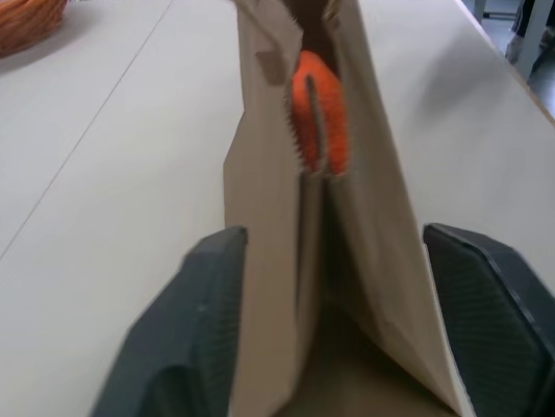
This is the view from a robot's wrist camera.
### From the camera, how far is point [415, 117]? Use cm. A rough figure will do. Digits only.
36

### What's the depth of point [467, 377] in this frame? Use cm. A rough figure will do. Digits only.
8

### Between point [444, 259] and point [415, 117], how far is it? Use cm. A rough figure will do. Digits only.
30

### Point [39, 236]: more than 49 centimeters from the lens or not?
No

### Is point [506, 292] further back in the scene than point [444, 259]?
No

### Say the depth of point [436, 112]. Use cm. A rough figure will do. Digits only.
37

